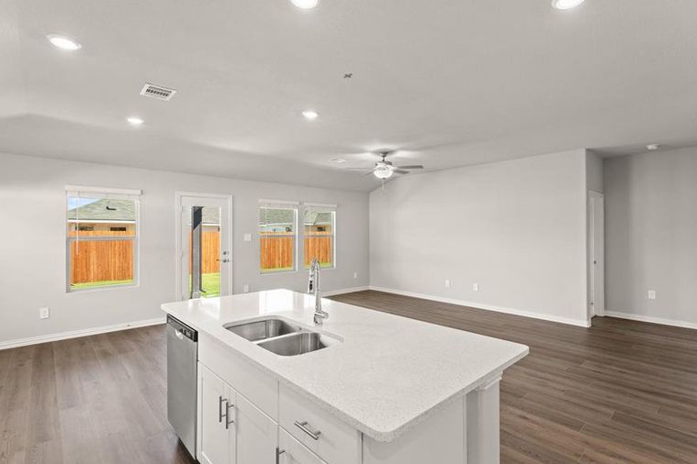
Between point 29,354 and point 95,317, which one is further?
point 95,317

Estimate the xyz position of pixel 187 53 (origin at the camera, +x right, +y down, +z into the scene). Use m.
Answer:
(-1.05, -1.16, 2.28)

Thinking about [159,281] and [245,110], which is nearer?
[245,110]

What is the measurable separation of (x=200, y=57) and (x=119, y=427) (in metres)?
2.67

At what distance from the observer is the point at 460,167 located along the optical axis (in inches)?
256

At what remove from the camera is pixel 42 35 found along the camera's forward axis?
2005mm

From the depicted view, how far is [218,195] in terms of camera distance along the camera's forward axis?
19.7 ft

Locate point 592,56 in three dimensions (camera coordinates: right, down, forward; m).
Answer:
(1.66, -1.20, 2.40)

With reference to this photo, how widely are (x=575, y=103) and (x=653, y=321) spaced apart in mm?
3992

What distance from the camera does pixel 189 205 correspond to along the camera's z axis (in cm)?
570

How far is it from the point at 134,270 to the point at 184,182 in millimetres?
1518

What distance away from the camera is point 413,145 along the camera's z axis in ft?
15.8

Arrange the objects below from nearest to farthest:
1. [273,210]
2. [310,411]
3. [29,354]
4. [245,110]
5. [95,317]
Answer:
[310,411]
[245,110]
[29,354]
[95,317]
[273,210]

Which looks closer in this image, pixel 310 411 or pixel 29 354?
pixel 310 411

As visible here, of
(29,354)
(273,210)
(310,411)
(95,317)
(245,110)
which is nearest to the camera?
(310,411)

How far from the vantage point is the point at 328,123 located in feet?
12.6

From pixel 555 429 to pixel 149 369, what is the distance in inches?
143

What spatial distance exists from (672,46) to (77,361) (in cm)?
584

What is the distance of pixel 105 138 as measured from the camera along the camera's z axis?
13.8 ft

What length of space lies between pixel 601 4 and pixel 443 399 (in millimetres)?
2127

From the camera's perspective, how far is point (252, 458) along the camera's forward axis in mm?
1553

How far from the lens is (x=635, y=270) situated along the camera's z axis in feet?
17.7

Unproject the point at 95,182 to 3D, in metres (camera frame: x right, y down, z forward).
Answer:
(-3.47, -0.68, 4.81)
